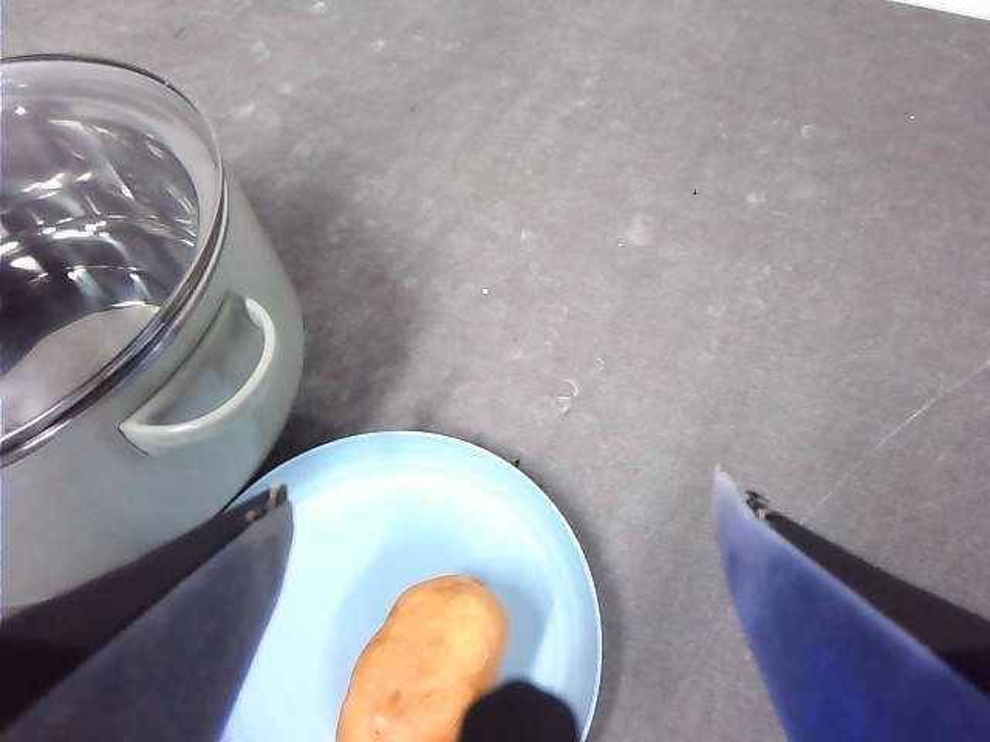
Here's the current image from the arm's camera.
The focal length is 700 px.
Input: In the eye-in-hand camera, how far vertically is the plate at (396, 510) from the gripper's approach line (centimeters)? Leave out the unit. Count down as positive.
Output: 13.1
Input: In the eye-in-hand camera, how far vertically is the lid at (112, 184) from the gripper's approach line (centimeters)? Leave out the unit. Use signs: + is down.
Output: -2.9
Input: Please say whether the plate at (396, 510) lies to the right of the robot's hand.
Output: No
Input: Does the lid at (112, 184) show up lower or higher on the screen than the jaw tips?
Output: Higher
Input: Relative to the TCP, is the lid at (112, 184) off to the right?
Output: No
